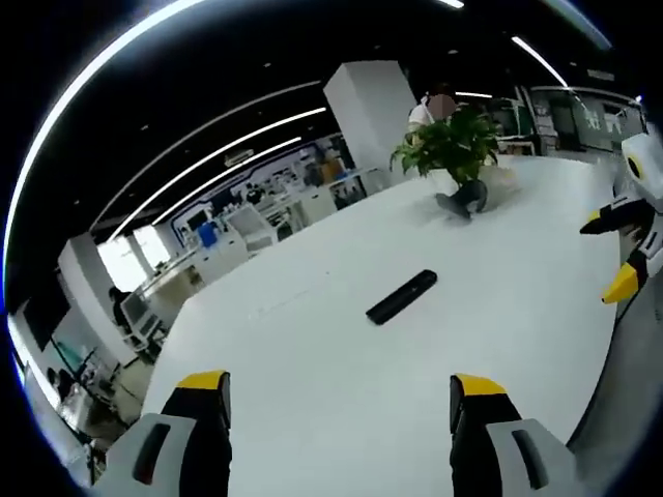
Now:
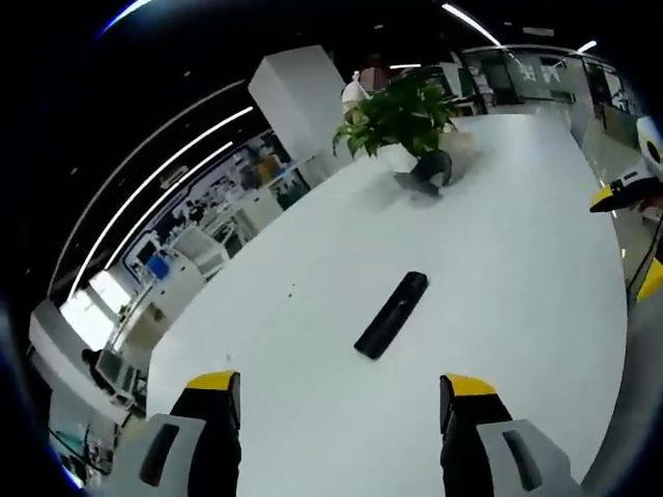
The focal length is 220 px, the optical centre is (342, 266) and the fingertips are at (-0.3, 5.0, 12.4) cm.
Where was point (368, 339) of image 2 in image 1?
[377, 309]
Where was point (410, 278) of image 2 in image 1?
[424, 274]
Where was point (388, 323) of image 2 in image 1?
[397, 302]
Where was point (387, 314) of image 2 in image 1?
[398, 295]
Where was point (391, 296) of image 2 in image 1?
[405, 284]
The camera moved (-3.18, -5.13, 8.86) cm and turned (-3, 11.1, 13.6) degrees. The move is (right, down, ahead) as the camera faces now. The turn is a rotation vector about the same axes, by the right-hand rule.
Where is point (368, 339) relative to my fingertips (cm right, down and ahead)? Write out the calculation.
Match in image 1: (377, 309)
Lens distortion: small
With the camera's turn undone = (377, 309) rotated by (3, -11.1, -13.6) degrees = (342, 292)
Disparity in y = 292 - 339 = -47 px
Pixels from centre = 292 - 266 = 26 px
Depth = (focal length * move down - pixels from centre * move ahead) / disparity = (220 * (-5.13) - 26 * 8.86) / (-47) = (-1128.6 - 230.36) / (-47) = -1358.96 / (-47) = 28.9 cm
Right of the camera ≈ 3.5 cm
Down from the camera ≈ 10.0 cm
From the fingertips = (right, down, depth) - fingertips = (3.5, 10.0, 28.9) - (-0.3, 5.0, 12.4) = (3.8, 5.0, 16.5) cm
Between the fingers? no
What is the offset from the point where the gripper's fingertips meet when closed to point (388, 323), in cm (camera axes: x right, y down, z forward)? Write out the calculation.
Match in image 1: (397, 302)
Lens distortion: small
With the camera's turn undone = (397, 302) rotated by (3, -11.1, -13.6) degrees = (359, 281)
Disparity in y = 281 - 323 = -42 px
Pixels from centre = 281 - 266 = 15 px
Depth = (focal length * move down - pixels from centre * move ahead) / disparity = (220 * (-5.13) - 15 * 8.86) / (-42) = (-1128.6 - 132.9) / (-42) = -1261.5 / (-42) = 30.0 cm
Right of the camera ≈ 6.6 cm
Down from the camera ≈ 8.2 cm
From the fingertips = (right, down, depth) - fingertips = (6.6, 8.2, 30.0) - (-0.3, 5.0, 12.4) = (6.9, 3.2, 17.6) cm
Between the fingers? no
